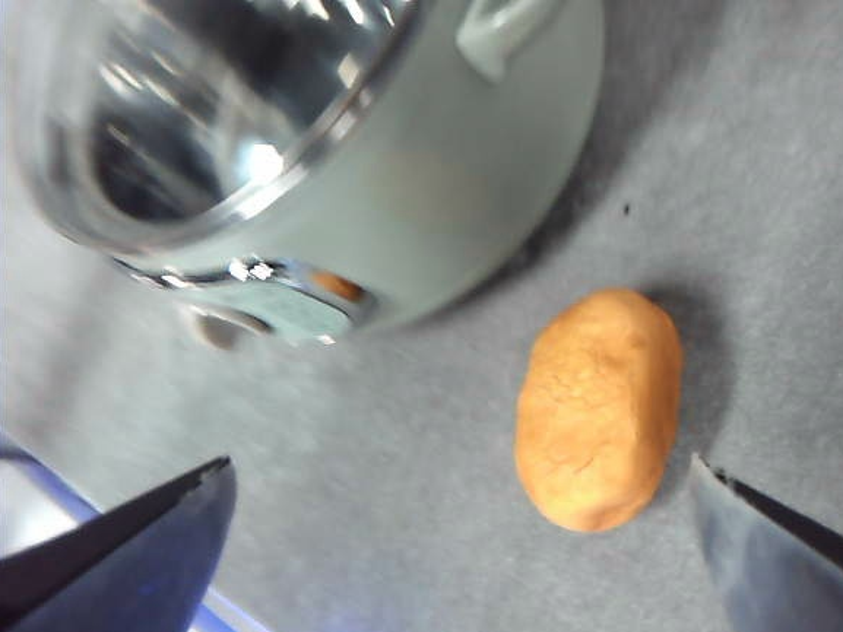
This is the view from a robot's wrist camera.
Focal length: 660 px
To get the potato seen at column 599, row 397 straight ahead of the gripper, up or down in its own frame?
Down.
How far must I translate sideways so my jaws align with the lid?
14.6 cm to the left.
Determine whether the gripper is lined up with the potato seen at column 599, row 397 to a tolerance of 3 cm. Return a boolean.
False
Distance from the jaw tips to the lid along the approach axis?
26.4 cm.
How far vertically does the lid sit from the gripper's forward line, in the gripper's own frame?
4.3 cm up.
